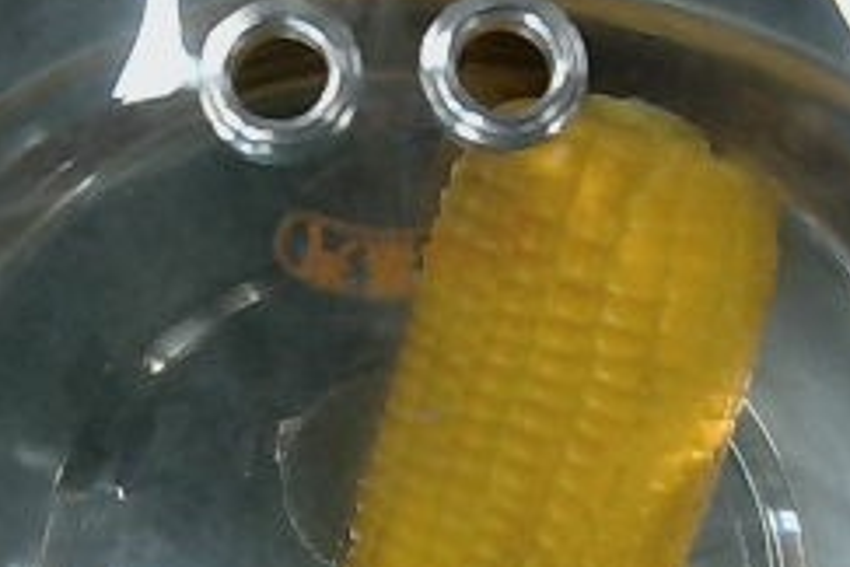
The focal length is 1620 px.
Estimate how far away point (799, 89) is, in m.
0.205
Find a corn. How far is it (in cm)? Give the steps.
Location: (603, 260)
Edges: (405, 350), (729, 438)
Size in the image = sqrt((729 - 405)**2 + (438 - 350)**2) = 336 px
True size ~ 4.8 cm
Depth = focal length * true size / size in the image = 1620 * 4.8 / 336 = 23.1 cm
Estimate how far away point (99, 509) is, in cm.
27.4
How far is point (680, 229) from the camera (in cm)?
22.0
